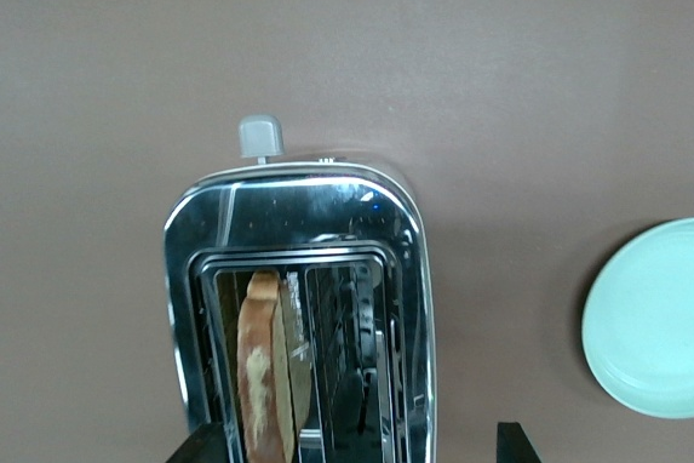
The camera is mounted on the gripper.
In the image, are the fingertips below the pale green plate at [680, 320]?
Yes.
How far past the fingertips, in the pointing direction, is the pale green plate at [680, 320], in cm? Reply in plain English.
The along-axis distance from the fingertips to the pale green plate works out to 28.8 cm.
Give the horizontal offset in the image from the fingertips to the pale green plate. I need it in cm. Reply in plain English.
The lateral move that lines the hand up with the pale green plate is 29.0 cm right.
